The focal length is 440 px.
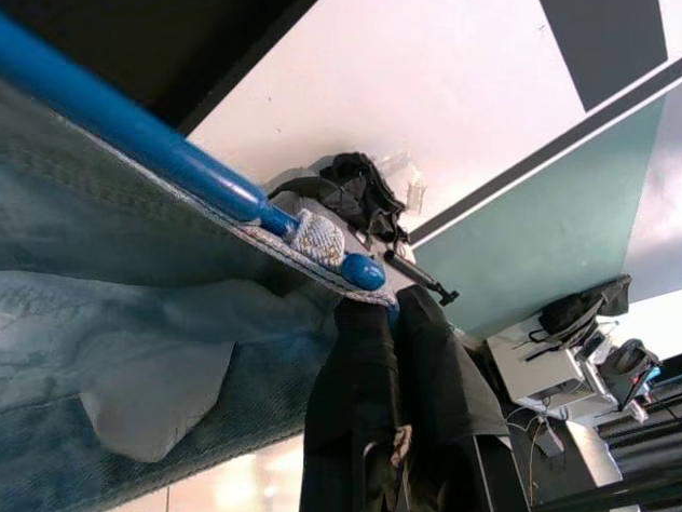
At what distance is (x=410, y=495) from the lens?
0.064 metres

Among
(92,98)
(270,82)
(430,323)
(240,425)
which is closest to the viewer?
(92,98)

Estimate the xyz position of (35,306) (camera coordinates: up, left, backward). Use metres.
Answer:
(-0.017, 0.101, -0.144)

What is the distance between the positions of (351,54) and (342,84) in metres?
0.072

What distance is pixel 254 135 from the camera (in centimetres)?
105.6

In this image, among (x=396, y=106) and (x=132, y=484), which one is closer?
(x=132, y=484)

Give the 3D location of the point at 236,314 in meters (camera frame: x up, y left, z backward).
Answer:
(-0.016, 0.029, -0.120)

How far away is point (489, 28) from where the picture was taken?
0.961 metres

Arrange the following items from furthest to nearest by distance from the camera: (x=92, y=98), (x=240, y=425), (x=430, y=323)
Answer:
(x=240, y=425) → (x=430, y=323) → (x=92, y=98)

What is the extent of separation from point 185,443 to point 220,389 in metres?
0.016

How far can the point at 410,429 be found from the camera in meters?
0.067

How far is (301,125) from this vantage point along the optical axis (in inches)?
41.70

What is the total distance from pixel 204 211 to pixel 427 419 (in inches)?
1.88

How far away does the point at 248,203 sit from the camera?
0.070 m

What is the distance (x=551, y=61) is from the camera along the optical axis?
1.053 metres

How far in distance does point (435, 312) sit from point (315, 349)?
36 mm

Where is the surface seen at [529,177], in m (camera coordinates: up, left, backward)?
(0.247, -0.594, -1.368)

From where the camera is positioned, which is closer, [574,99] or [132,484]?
[132,484]

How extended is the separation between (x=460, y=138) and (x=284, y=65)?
0.519m

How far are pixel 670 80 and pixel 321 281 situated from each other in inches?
58.71

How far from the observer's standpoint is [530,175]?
4.437 ft

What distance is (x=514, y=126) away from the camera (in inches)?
46.81
